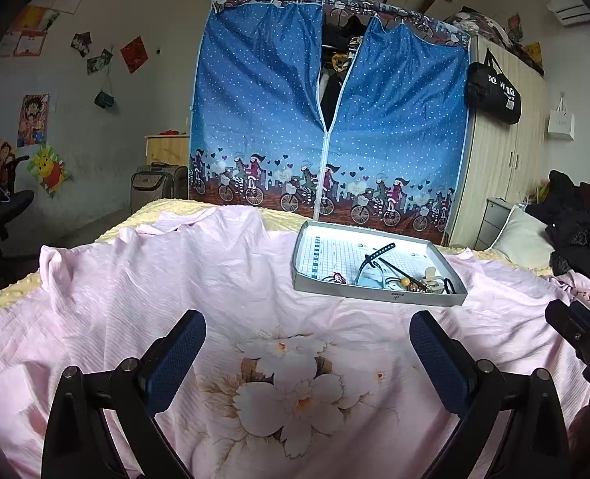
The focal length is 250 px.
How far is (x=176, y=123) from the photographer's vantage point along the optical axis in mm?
2246

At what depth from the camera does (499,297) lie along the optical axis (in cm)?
39.8

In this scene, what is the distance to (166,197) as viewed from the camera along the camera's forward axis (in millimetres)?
1294

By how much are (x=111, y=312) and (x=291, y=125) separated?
3.710 ft

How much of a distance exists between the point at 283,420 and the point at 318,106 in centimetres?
123.1

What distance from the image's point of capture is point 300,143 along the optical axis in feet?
3.76

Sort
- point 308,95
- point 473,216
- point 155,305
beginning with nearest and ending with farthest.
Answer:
point 155,305 < point 308,95 < point 473,216

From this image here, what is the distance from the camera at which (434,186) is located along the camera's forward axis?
1135mm

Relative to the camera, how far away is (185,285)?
304 mm

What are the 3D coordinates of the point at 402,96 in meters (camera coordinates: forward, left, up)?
(1.003, -0.539, 0.729)

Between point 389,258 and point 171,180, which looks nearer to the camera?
point 389,258

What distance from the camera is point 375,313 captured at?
14.61 inches

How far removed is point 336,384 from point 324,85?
50.29 inches

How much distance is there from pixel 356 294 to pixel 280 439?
0.955 ft

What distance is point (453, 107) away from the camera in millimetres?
965

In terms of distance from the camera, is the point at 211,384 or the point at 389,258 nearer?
the point at 211,384

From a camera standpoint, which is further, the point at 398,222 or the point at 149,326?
the point at 398,222

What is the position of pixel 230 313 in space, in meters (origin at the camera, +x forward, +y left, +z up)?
(0.297, 0.083, -0.094)

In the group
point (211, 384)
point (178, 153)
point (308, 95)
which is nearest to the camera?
point (211, 384)

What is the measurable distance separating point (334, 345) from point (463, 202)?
54.48 inches

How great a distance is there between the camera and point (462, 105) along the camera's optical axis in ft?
3.15

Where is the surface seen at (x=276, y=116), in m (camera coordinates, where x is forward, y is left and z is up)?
(1.120, 0.099, 0.616)

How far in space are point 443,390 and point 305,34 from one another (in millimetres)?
1428
